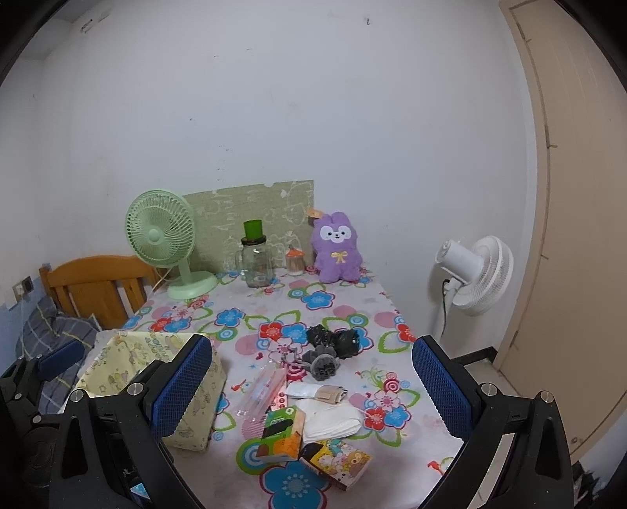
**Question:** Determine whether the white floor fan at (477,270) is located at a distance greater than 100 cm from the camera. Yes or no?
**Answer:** no

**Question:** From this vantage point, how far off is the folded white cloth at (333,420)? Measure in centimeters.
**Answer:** The folded white cloth at (333,420) sits about 24.4 cm away.

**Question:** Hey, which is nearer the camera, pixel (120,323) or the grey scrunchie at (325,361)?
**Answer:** Looks like the grey scrunchie at (325,361).

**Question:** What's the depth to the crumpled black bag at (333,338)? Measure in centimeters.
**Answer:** The camera is 41.9 cm from the crumpled black bag at (333,338).

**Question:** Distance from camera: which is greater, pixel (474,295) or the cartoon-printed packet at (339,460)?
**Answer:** Pixel (474,295) sits farther back.

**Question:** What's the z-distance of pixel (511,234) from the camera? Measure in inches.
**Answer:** Roughly 32.6 in from the viewpoint.

